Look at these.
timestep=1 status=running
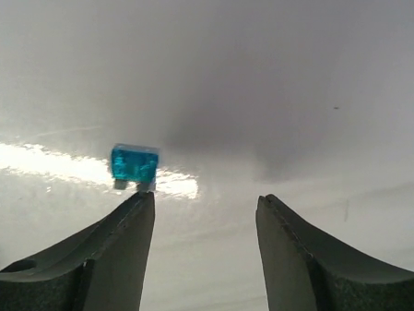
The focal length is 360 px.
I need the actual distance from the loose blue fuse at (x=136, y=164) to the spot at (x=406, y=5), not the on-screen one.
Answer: About 11.7 centimeters.
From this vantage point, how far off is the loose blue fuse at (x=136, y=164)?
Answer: About 14.7 centimeters.
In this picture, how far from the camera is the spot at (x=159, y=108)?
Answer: About 13.8 centimeters.
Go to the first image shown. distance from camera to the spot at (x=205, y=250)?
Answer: About 17.4 centimeters.
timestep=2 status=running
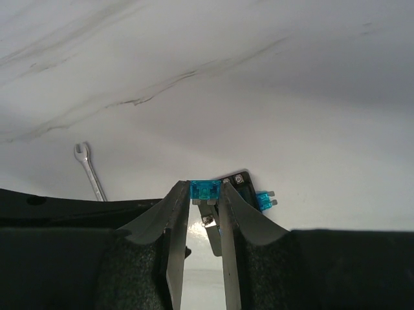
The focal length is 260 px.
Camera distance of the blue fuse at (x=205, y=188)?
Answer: About 14.6 centimeters.
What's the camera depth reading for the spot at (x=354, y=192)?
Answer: About 23.6 centimeters.
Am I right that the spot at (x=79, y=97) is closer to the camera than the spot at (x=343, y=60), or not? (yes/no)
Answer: No.
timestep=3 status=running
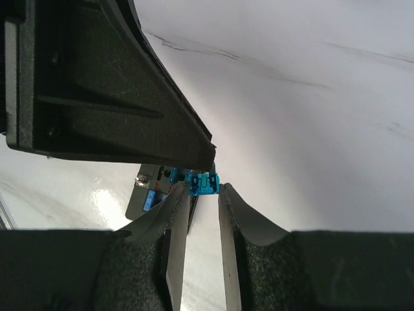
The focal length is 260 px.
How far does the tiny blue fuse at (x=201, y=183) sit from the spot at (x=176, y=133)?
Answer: About 3.5 centimeters.
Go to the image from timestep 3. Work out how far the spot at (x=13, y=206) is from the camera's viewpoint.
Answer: About 29.9 centimeters.
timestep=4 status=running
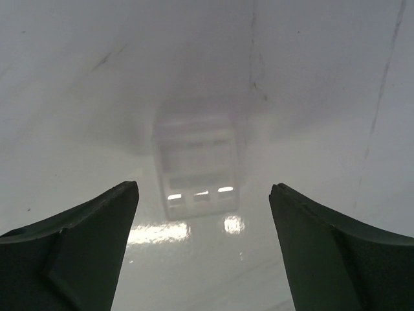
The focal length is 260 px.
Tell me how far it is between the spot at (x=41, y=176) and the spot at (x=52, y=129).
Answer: About 3.3 centimeters.
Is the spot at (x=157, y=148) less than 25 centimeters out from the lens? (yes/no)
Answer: Yes.
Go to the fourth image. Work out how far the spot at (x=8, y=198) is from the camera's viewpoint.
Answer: About 16.2 centimeters.
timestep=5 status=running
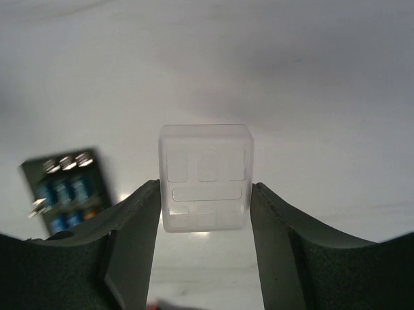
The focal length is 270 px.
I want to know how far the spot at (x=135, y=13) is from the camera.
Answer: About 20.0 centimeters.
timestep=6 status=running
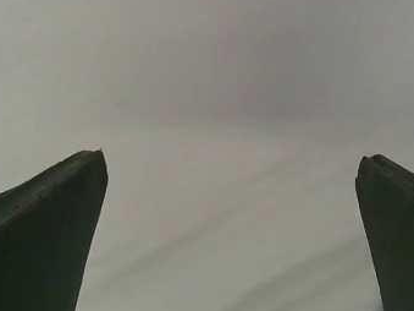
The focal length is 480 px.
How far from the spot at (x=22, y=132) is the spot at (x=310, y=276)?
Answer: About 16.6 centimeters.
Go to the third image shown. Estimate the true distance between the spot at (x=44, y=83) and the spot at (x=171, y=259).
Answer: About 8.0 centimeters.
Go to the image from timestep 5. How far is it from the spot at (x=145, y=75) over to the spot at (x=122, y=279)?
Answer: About 16.8 centimeters.
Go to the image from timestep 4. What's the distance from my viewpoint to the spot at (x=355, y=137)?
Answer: About 17.4 centimeters.
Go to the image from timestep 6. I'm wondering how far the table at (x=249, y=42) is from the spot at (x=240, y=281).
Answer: About 12.5 centimeters.
